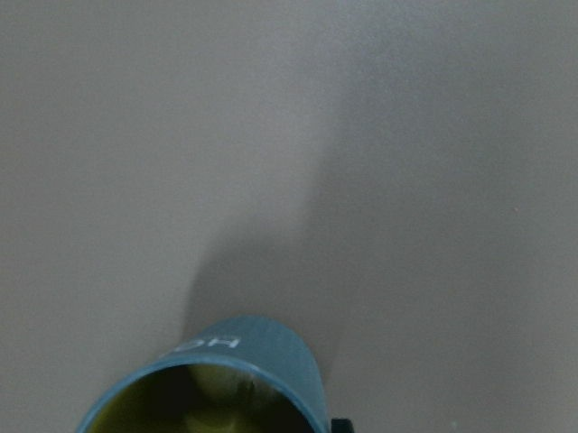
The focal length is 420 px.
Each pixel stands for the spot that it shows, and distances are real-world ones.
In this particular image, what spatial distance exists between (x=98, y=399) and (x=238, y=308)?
88mm

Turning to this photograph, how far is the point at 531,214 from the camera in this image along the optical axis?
23.1cm

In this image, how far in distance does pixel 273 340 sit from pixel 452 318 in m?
0.10

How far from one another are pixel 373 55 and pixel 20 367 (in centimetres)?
25.9

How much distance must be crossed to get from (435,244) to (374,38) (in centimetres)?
12.2

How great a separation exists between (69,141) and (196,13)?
0.10 m

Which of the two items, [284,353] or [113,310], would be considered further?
[113,310]

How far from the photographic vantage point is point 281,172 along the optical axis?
0.23 meters

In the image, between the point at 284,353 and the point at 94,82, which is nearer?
the point at 284,353

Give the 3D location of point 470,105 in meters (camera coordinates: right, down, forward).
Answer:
(0.102, -0.062, 0.236)

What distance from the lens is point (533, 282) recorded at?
0.23 m

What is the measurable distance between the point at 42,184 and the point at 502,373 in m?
0.27

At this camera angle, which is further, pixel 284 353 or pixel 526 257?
pixel 526 257

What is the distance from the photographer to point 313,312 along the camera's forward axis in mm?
225

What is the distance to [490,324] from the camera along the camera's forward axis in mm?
225

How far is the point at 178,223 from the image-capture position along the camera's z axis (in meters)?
0.23

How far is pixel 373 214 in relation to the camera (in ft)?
0.76

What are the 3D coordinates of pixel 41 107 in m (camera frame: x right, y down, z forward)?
(-0.140, -0.061, 0.235)

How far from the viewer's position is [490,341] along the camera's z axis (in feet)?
0.74

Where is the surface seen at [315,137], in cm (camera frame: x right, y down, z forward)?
(1.4, -4.4, 23.4)

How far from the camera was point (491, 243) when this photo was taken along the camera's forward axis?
229 mm
